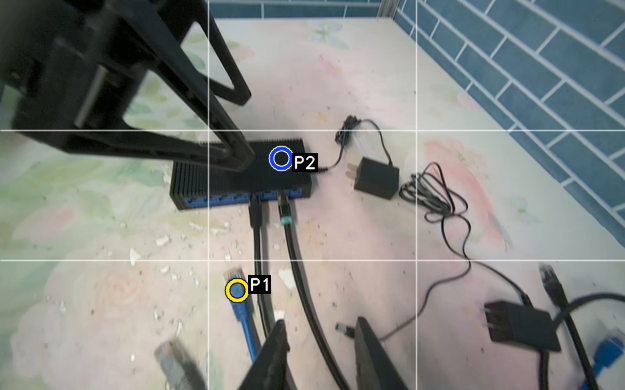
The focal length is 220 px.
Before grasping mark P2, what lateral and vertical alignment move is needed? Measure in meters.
left 0.039 m and up 0.017 m
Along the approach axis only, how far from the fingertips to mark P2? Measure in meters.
0.187 m
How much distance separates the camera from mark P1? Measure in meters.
0.194 m
